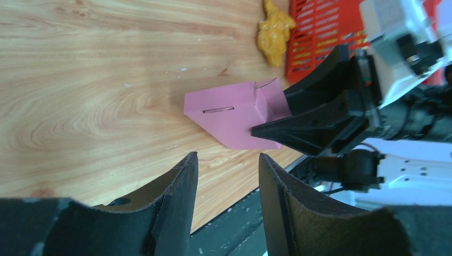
**Question:** Straight-line distance, gripper fingertips to the pink paper box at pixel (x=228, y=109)?
**Answer:** About 3.8 in.

